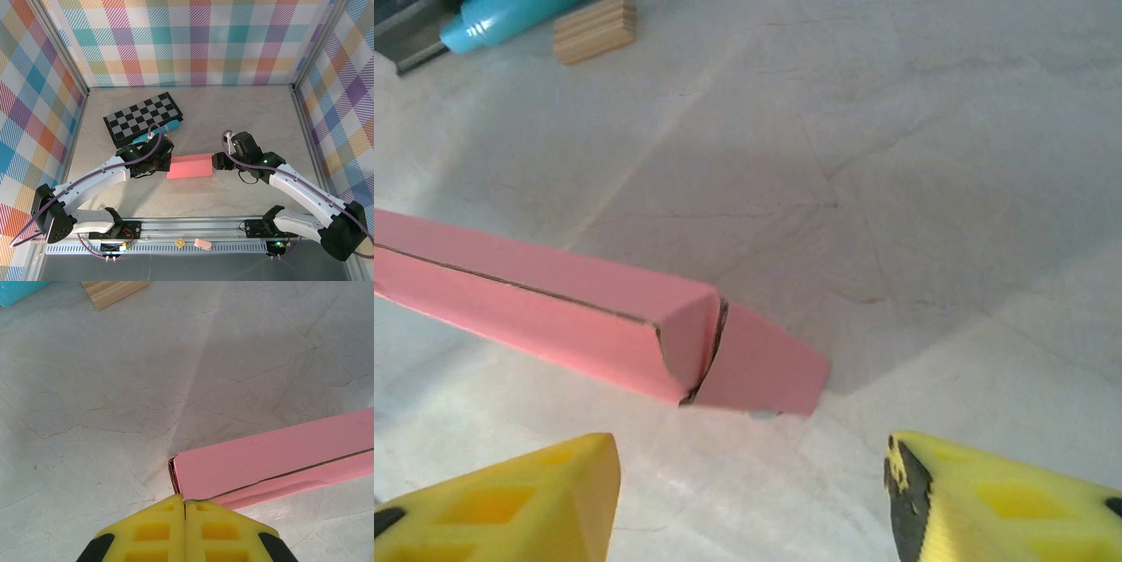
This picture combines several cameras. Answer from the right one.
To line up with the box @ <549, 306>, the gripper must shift left.
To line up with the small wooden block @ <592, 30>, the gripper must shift left.
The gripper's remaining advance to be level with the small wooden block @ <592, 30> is 11.3 in.
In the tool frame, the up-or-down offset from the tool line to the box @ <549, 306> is 0.7 in up.
